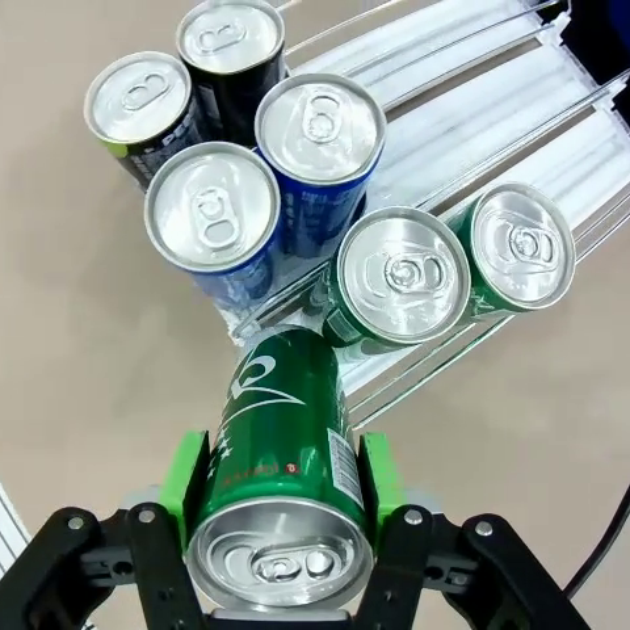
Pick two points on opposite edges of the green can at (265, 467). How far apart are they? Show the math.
Real size ≈ 4.0 cm
Opposite edges: (209, 467), (356, 467)
Size in pixels = 356 − 209 = 147 px
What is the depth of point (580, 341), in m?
0.303
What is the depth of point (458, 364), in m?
0.306
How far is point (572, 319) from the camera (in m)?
0.304
